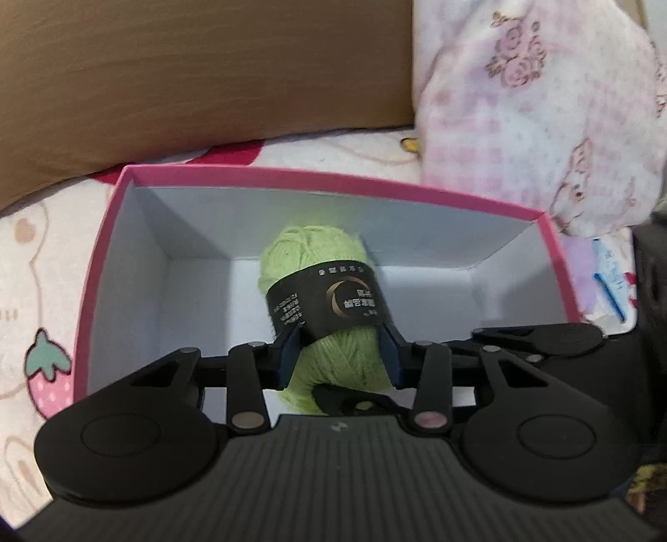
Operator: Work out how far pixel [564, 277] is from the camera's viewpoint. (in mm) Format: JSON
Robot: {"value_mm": 178}
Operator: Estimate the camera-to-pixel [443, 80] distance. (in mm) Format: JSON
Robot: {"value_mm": 224}
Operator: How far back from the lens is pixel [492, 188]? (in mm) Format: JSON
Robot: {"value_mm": 248}
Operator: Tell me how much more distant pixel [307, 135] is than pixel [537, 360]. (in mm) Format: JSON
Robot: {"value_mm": 175}
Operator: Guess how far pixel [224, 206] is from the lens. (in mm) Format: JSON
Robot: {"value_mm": 167}
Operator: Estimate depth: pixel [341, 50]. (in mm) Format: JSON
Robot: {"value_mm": 213}
